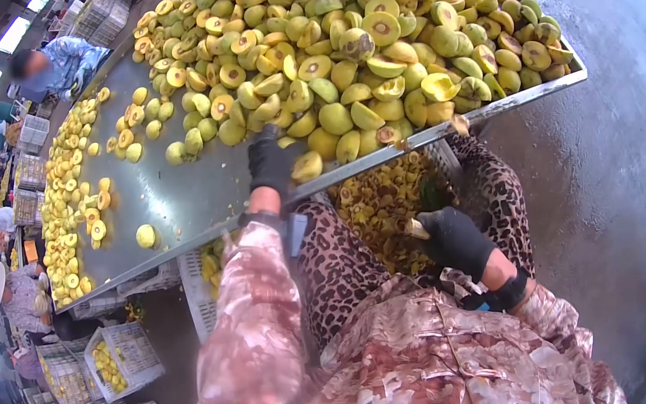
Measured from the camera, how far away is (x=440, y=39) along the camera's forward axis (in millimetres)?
388

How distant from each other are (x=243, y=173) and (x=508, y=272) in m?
0.518

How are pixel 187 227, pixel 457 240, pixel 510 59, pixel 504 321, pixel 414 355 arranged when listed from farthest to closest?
pixel 187 227
pixel 510 59
pixel 457 240
pixel 504 321
pixel 414 355

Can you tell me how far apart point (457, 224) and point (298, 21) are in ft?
1.574

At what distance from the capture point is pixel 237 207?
545 mm

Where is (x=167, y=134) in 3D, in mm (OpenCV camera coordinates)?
(-465, -209, 687)

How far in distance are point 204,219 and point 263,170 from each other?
9.59 inches

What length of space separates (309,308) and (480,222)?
0.358 metres

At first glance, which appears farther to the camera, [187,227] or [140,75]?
[140,75]

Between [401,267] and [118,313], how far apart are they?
1476mm

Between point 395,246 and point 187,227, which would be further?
point 395,246

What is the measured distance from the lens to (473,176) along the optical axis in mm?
468

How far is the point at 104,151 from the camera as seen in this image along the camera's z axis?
0.751m

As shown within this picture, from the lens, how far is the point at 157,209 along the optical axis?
0.617 m

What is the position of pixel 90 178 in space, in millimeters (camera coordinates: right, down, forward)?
(-944, -109, 774)

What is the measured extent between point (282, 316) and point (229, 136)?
40.0cm

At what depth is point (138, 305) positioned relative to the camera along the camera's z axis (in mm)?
1058

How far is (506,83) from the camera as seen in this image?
40.0cm

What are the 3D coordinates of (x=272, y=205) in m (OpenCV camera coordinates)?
(-0.076, 0.004, 0.397)

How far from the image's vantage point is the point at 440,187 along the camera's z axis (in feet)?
2.218

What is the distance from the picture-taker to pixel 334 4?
0.422 meters

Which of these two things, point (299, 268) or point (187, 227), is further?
point (187, 227)

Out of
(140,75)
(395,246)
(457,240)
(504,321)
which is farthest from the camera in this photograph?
(140,75)
